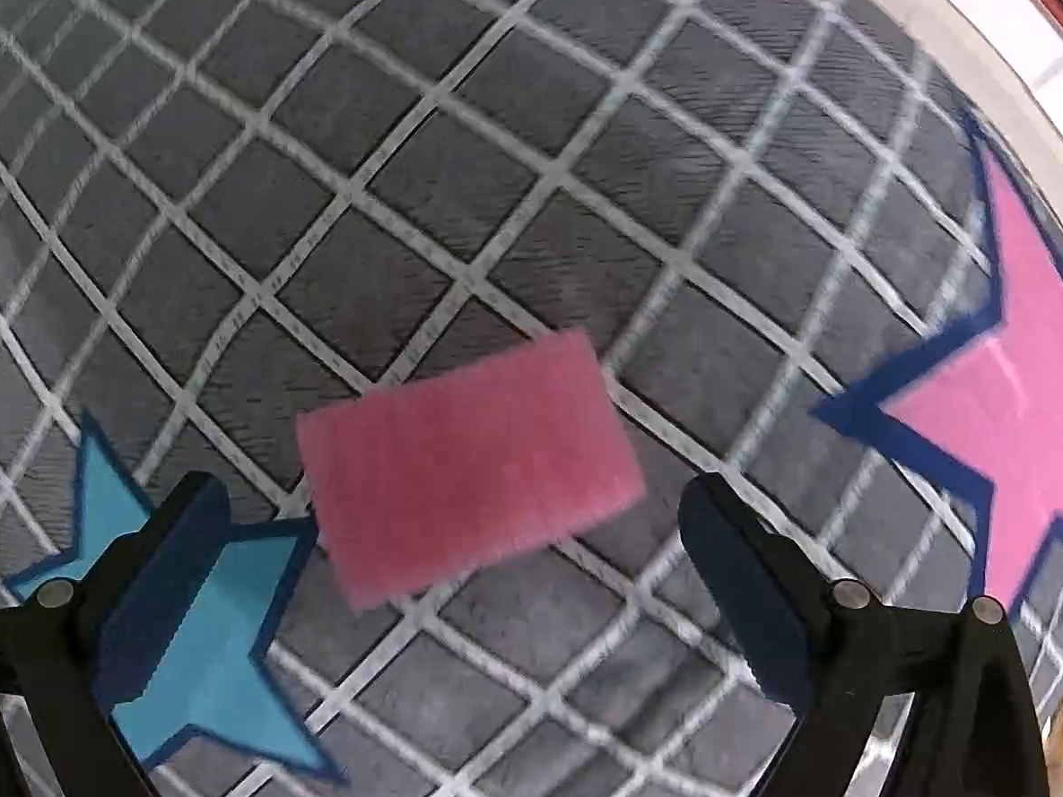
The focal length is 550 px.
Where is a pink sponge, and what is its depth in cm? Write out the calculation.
Pixel: (470, 467)
Endpoints: (318, 516), (615, 412)
Size in pixels = sqrt((615 - 318)^2 + (516 - 412)^2) = 315 px
True size ≈ 6.9 cm
Depth = focal length * true size / size in pixels = 550 * 6.9 / 315 = 12.0 cm
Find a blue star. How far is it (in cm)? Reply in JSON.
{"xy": [176, 605], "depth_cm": 7.8}
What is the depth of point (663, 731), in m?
0.117
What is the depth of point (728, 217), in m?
0.143
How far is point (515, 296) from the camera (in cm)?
14.4
